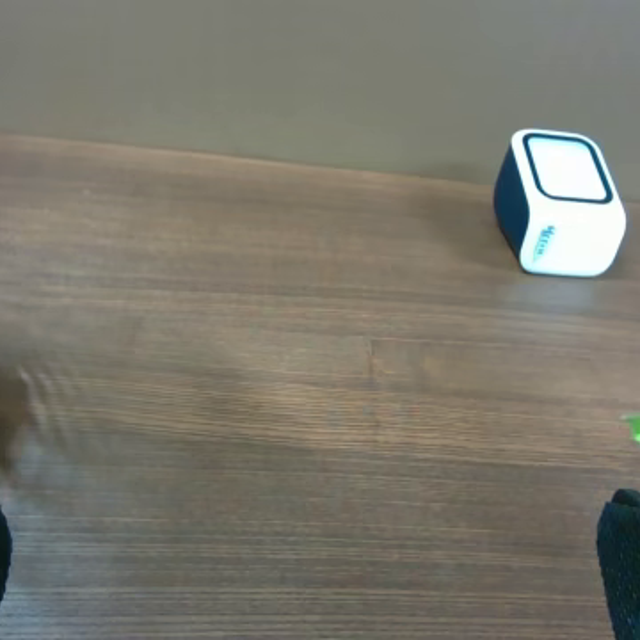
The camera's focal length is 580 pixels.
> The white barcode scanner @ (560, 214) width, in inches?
Close to 4.2 in.
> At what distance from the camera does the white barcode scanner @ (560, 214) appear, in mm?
Looks like 480 mm.
